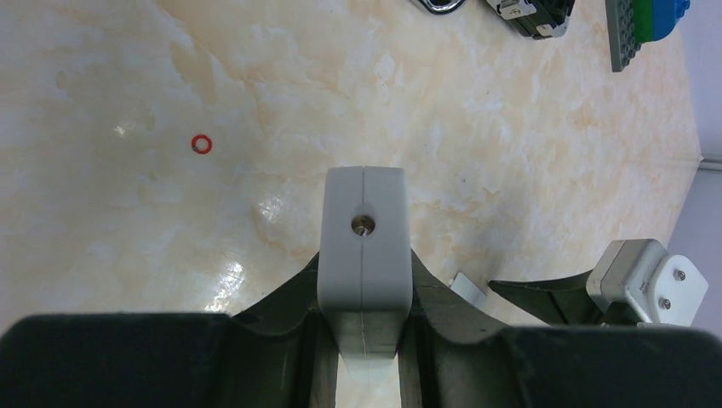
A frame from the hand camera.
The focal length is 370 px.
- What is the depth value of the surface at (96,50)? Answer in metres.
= 0.145
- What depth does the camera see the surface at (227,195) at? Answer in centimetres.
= 18.8
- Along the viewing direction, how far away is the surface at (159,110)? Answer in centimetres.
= 16.2
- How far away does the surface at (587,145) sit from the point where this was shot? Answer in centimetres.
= 42.9
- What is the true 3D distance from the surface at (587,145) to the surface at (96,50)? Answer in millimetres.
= 464
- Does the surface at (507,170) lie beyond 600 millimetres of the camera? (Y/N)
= N
